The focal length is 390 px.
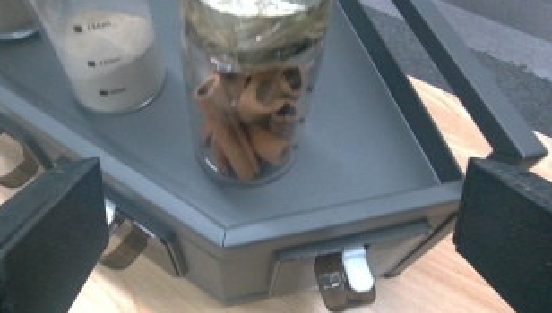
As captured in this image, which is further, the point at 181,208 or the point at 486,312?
the point at 486,312

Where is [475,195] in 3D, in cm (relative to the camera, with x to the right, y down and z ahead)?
(4.4, 0.9, 9.1)

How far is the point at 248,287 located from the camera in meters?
0.23

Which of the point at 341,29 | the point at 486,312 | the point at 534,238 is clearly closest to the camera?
the point at 534,238

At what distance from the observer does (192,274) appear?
0.788ft

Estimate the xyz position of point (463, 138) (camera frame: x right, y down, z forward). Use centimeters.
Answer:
(17.3, -1.7, 37.5)

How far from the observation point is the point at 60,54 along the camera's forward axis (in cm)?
18.1

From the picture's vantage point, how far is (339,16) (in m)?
0.27

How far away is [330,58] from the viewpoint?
0.818 ft

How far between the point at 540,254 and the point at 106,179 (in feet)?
0.55

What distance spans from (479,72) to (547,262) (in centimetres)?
12.6

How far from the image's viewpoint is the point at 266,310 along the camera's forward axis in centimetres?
27.3

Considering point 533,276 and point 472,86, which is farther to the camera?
point 472,86

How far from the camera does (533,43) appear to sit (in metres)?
1.47

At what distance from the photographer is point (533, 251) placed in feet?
0.25

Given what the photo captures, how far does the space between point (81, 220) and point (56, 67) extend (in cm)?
18.7

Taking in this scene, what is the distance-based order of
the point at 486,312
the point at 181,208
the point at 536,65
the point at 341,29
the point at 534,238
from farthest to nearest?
the point at 536,65 → the point at 486,312 → the point at 341,29 → the point at 181,208 → the point at 534,238

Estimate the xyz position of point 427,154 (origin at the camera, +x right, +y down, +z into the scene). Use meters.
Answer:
(0.080, -0.001, 0.213)

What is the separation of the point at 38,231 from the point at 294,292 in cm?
24.0

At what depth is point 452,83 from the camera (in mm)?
184

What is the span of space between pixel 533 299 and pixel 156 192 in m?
0.14

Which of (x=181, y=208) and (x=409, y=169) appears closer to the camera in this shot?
(x=181, y=208)

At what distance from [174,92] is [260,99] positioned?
0.10 m
